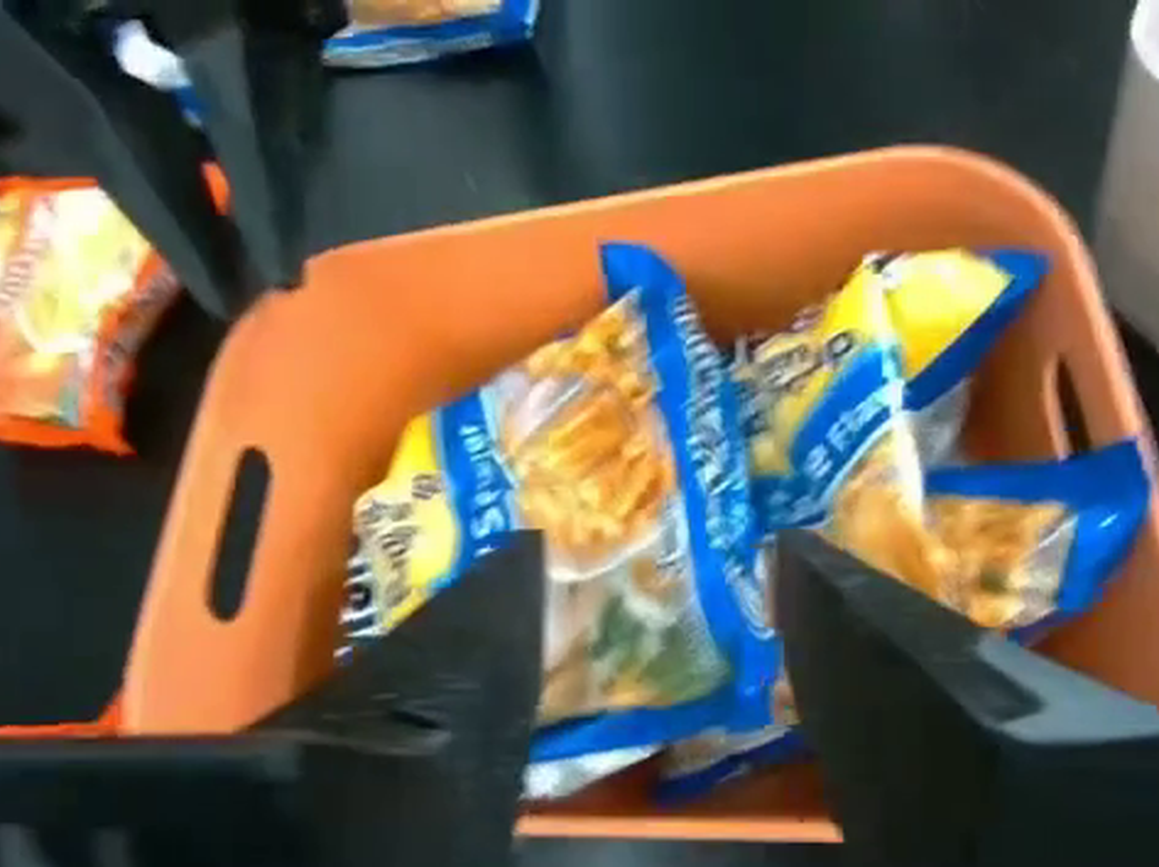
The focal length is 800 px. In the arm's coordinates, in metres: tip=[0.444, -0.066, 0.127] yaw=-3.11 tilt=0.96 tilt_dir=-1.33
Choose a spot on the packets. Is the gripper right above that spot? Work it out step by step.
Packets: at (657, 466)
Where the gripper would land: (743, 695)
Error right in the image ≈ -0.013 m
Error up in the image ≈ 0.050 m
Image right, in the arm's axes = (cos(yaw), sin(yaw)) = (cos(-3.11), sin(-3.11)) = (-1.000, -0.032)
Image up, in the arm's axes = (-sin(yaw), cos(yaw)) = (0.032, -1.000)
Move = error right × image right + error up × image up = -0.013 × (-1.000, -0.032) + 0.050 × (0.032, -1.000) = (0.015, -0.050) m
New position = tip + move = (0.444, -0.066) + (0.015, -0.050) = (0.459, -0.116) m
Distance to move = √(0.015² + (-0.050)²) = 0.052 m
Lined up (within 0.02 m)? 0.052 ≥ 0.02, so no
